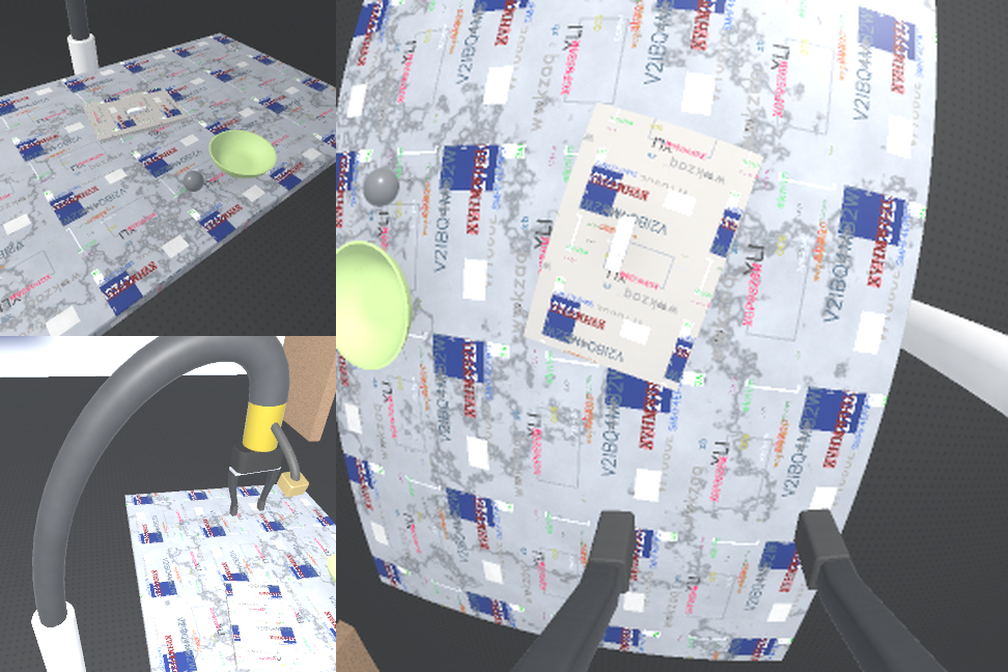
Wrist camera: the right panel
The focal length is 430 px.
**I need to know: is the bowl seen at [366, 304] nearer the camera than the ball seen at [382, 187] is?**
No.

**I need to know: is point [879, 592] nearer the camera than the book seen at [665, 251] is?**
No.

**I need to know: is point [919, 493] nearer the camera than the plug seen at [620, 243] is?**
No.

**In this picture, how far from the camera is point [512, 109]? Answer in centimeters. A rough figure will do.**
It's 34 centimeters away.

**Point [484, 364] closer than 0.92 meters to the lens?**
Yes.

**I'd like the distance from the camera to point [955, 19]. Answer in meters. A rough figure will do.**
Roughly 0.82 meters.

